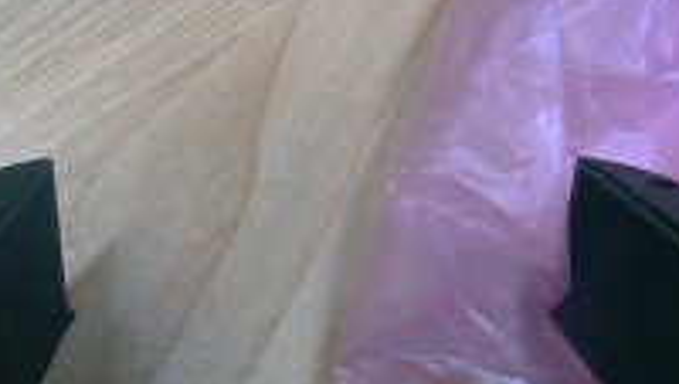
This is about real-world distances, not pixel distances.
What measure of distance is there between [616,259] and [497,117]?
2.5cm

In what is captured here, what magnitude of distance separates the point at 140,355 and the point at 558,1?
7.9 centimetres

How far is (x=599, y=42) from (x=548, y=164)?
22mm

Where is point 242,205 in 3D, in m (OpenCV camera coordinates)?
(-0.015, 0.002, 0.112)

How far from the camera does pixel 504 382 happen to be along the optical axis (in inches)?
3.59

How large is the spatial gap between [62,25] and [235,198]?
46 mm

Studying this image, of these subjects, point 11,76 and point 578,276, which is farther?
point 11,76

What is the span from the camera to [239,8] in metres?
0.13

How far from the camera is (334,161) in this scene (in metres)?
0.12

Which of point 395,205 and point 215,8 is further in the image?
point 215,8

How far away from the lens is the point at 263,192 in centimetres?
11.3

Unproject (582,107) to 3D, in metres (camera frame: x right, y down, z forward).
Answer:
(0.033, -0.012, 0.105)

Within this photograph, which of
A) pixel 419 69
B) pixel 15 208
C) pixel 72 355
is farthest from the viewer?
pixel 419 69

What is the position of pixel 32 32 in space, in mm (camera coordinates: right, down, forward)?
(-53, -28, 122)

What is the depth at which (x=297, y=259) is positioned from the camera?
0.11 metres

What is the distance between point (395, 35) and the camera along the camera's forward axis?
13.0 cm

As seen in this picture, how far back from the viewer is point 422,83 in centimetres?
12.2

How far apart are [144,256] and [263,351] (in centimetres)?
2.2

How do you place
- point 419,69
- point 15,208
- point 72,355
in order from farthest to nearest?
1. point 419,69
2. point 72,355
3. point 15,208

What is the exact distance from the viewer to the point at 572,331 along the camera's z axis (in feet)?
0.31

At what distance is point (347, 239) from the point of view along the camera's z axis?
110 mm

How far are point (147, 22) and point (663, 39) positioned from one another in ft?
0.27
